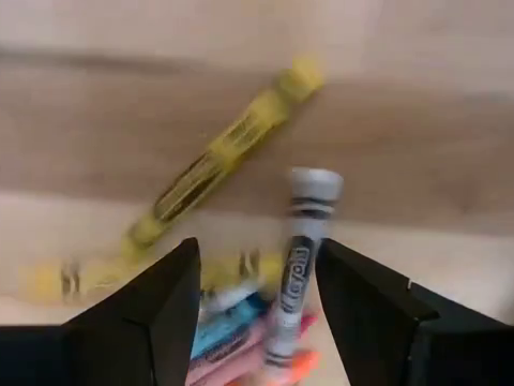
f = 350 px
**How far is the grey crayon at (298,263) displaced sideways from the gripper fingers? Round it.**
Roughly 1 centimeter to the right.

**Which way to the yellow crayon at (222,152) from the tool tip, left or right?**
Should be left.

